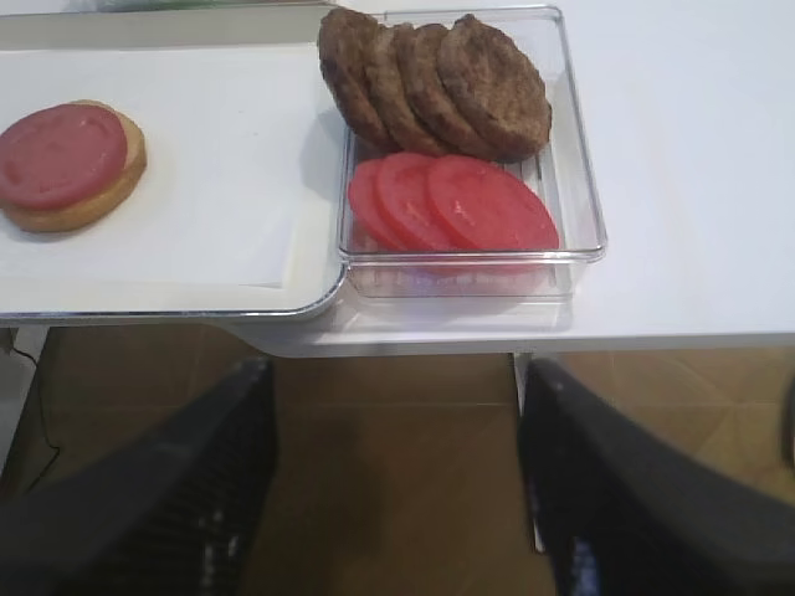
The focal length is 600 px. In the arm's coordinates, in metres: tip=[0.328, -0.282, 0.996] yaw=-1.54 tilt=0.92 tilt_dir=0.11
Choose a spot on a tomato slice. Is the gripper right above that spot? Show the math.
Tomato slice: at (487, 210)
Going straight down, the gripper lands at: (435, 536)
Gap right in the image ≈ 0.034 m
Gap up in the image ≈ 0.159 m
Image right, in the arm's axes = (cos(yaw), sin(yaw)) = (cos(-1.54), sin(-1.54)) = (0.031, -1.000)
Image up, in the arm's axes = (-sin(yaw), cos(yaw)) = (1.000, 0.031)
Move = gap right * image right + gap up * image up = 0.034 * (0.031, -1.000) + 0.159 * (1.000, 0.031) = (0.160, -0.029) m
Goal = tip + move = (0.328, -0.282) + (0.160, -0.029) = (0.488, -0.311) m
Length of the move = sqrt(0.160^2 + (-0.029)^2) = 0.163 m
Lined up (within 0.02 m)? 0.163 >= 0.02, so no
